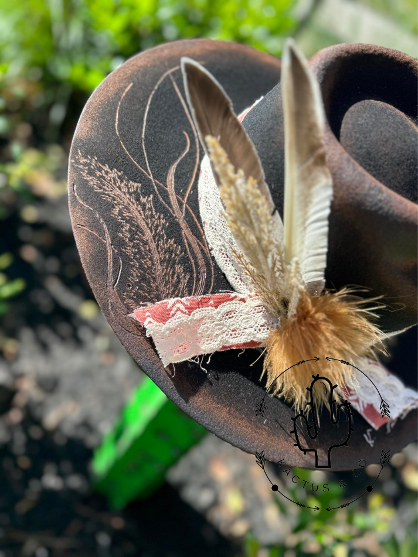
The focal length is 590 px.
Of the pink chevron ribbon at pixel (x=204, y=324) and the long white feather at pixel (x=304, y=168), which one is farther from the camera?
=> pink chevron ribbon
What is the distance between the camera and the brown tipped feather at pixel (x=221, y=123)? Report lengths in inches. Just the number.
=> 14.1
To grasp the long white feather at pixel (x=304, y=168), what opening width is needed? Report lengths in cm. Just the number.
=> 2.4
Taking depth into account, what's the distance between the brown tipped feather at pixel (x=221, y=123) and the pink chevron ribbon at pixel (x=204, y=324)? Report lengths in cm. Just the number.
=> 13.3
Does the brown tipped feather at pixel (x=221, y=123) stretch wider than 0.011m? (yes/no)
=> yes
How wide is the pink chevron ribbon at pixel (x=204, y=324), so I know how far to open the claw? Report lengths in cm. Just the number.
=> 3.9
